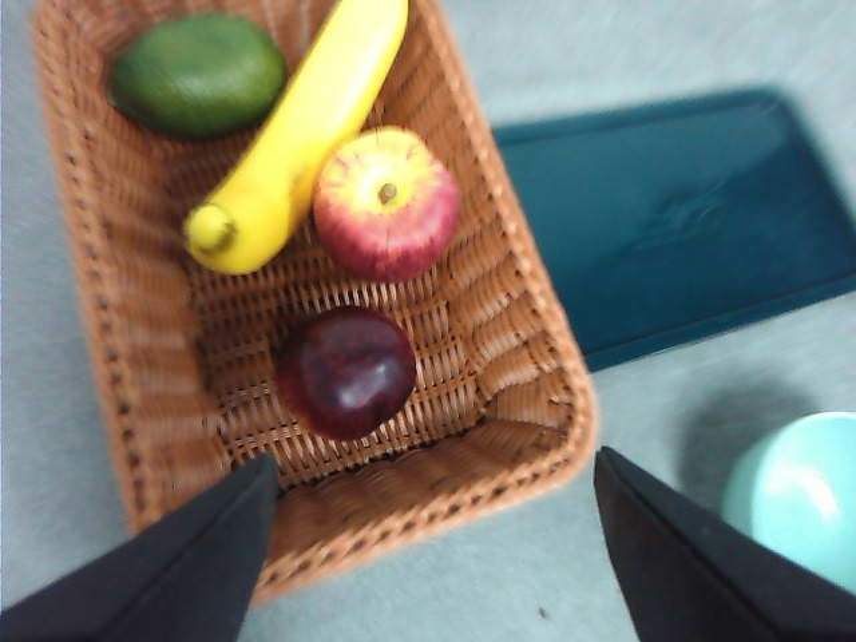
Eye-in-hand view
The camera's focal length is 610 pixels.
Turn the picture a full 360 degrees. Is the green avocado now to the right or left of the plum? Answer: left
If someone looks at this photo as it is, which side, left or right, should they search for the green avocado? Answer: left
